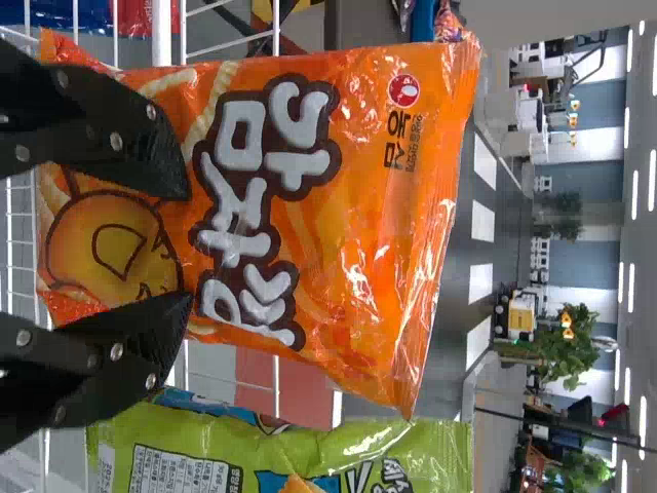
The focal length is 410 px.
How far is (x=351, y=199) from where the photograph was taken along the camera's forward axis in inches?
6.33

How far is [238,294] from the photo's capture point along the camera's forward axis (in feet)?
0.584

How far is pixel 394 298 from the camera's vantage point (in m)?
0.163

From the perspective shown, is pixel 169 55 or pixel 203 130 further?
pixel 169 55

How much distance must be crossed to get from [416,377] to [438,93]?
117 millimetres

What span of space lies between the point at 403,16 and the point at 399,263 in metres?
1.116

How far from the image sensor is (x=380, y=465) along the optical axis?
18.3 cm

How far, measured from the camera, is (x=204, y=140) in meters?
0.179

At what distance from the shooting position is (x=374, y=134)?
16.1cm

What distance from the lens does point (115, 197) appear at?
0.192 meters

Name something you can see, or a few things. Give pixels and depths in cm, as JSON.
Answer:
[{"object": "orange bag", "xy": [329, 205], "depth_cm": 16.2}, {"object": "green bag", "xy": [308, 453], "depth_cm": 18.6}]

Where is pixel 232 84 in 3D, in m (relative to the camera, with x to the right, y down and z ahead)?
(-0.044, -0.070, 0.176)

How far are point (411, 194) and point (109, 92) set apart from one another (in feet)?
0.365

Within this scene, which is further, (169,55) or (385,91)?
(169,55)

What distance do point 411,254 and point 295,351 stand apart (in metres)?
0.065

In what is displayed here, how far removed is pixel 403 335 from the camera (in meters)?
0.165

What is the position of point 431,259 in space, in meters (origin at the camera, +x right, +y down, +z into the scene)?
(0.041, 0.006, 0.170)
